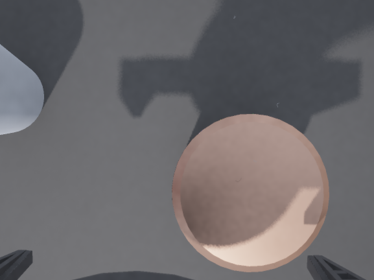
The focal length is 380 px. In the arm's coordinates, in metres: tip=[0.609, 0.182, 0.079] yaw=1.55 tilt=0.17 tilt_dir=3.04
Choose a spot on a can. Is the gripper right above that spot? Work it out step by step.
Can: pixel (250, 192)
Where the gripper would land: (179, 205)
Gap right in the image ≈ 0.035 m
Gap up in the image ≈ 0.024 m
Image right, in the arm's axes = (cos(yaw), sin(yaw)) = (cos(1.55), sin(1.55)) = (0.021, 1.000)
Image up, in the arm's axes = (-sin(yaw), cos(yaw)) = (-1.000, 0.021)
Move = gap right * image right + gap up * image up = 0.035 * (0.021, 1.000) + 0.024 * (-1.000, 0.021) = (-0.023, 0.036) m
Target = tip + move = (0.609, 0.182) + (-0.023, 0.036) = (0.586, 0.218) m
Distance to move = sqrt((-0.023)^2 + 0.036^2) = 0.043 m
Lined up (within 0.02 m)? 0.043 >= 0.02, so no
